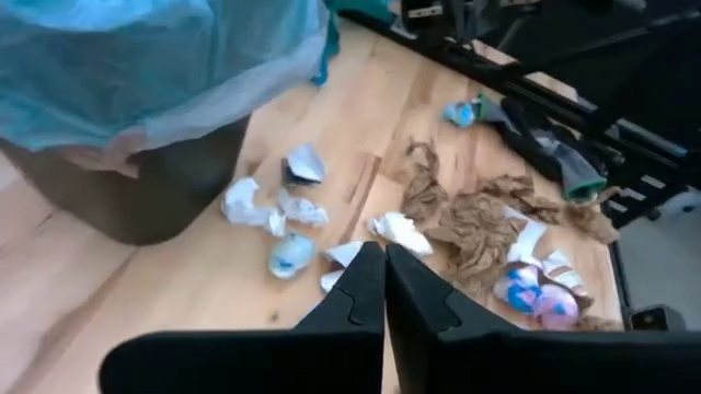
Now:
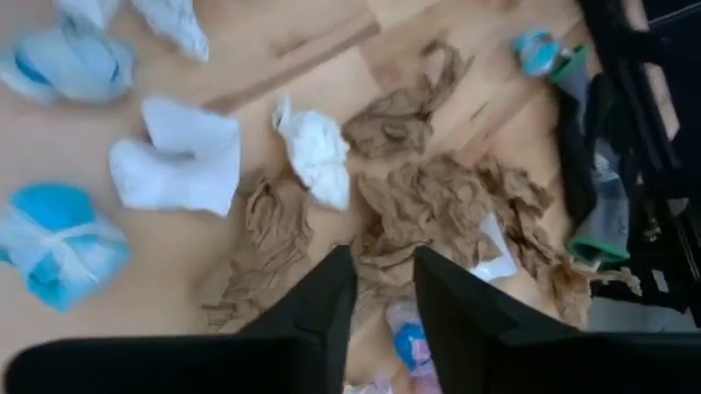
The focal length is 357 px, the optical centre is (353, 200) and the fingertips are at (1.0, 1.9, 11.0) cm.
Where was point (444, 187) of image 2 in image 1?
[470, 209]
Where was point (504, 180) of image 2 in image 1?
[498, 185]
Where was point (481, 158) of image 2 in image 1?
[476, 183]
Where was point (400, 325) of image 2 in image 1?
[506, 292]
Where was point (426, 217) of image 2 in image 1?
[474, 228]
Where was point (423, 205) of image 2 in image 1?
[467, 225]
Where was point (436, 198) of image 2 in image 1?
[471, 217]
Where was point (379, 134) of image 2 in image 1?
[421, 204]
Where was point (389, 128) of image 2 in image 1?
[423, 198]
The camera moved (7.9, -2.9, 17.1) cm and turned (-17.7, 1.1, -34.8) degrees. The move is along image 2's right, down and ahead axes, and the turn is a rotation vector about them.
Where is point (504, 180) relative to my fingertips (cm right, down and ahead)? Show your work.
Match in image 1: (498, 185)
Lens distortion: small, but there's too little parallax to triangulate reliably
Depth ≈ 31.3 cm
Right of the camera ≈ 13.3 cm
Down from the camera ≈ -1.9 cm
Offset = (right, down, depth) - fingertips = (13.3, -1.9, 31.3) - (1.0, 1.9, 11.0) = (12.3, -3.8, 20.3) cm
Between the fingers? no
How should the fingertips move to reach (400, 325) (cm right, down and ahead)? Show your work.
Match in image 1: (506, 292)
Lens distortion: small
With the camera's turn undone = (506, 292) rotated by (17.7, -1.1, 34.8) degrees = (446, 249)
Parallax in y = 249 - 325 = -76 px
Pixels from centre = 249 - 200 = 49 px
Depth = (focal length · move down - pixels from centre · move ahead) / parallax = (357 · (-2.9) - 49 · 17.1) / (-76) = (-1035.3 - 837.9) / (-76) = -1873.2 / (-76) = 24.6 cm
Right of the camera = (x - centre x) · depth / focal length = (400 - 353) · 24.6 / 357 = 3.2 cm
Down from the camera = (y - centre y) · depth / focal length = (325 - 200) · 24.6 / 357 = 8.6 cm
Offset = (right, down, depth) - fingertips = (3.2, 8.6, 24.6) - (1.0, 1.9, 11.0) = (2.2, 6.7, 13.6) cm
Between the fingers? no
